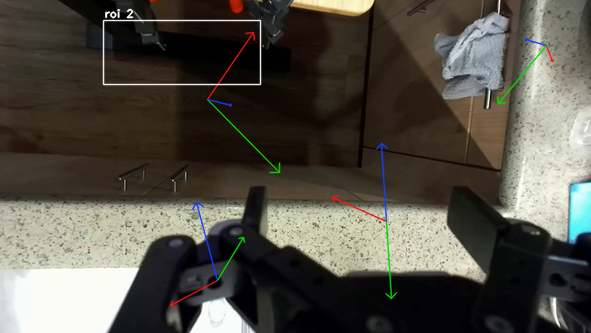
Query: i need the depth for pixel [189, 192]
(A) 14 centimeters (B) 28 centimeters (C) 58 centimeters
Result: (C)
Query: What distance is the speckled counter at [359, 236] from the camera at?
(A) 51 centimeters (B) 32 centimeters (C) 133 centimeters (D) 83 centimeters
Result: (A)
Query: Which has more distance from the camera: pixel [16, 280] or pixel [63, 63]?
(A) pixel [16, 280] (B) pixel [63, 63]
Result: (B)
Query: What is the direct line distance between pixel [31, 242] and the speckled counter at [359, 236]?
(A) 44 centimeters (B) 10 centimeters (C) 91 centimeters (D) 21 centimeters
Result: (A)
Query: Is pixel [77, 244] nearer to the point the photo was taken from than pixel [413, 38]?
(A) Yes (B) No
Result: (A)
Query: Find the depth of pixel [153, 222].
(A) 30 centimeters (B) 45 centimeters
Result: (B)
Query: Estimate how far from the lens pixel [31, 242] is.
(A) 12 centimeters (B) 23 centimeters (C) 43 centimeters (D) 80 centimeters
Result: (C)
